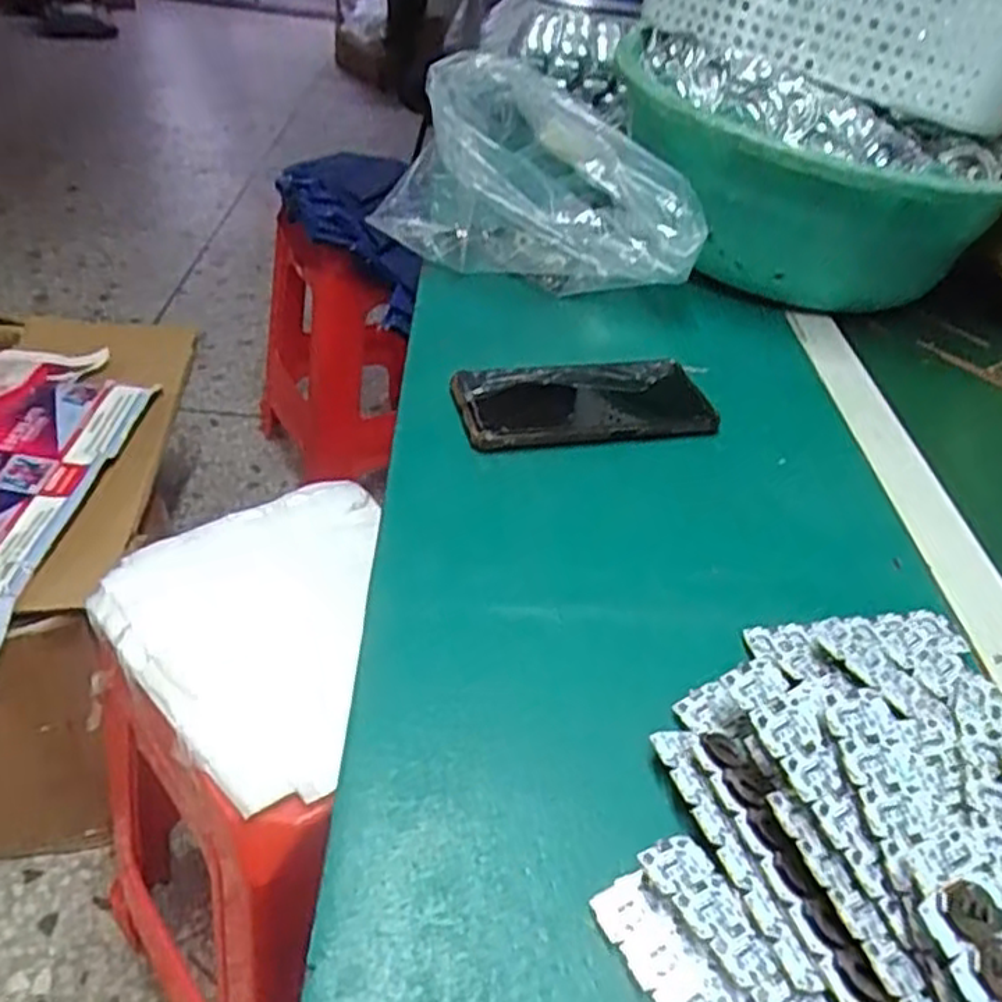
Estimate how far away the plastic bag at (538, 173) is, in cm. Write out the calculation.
Edges: (425, 142), (697, 257)
Real size across the line of sight: about 22.8 cm
Size in pixels = sqrt((697 - 425)^2 + (257 - 142)^2) = 295 px
Focal length: about 870 px
Distance = focal length * real size / size in pixels = 870 * 22.8 / 295 = 67.2 cm
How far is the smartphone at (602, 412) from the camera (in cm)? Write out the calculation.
Edges: (457, 412), (708, 398)
Real size across the line of sight: about 16.0 cm
Size in pixels = sqrt((708 - 457)^2 + (412 - 398)^2) = 251 px
Distance = focal length * real size / size in pixels = 870 * 16.0 / 251 = 55.5 cm
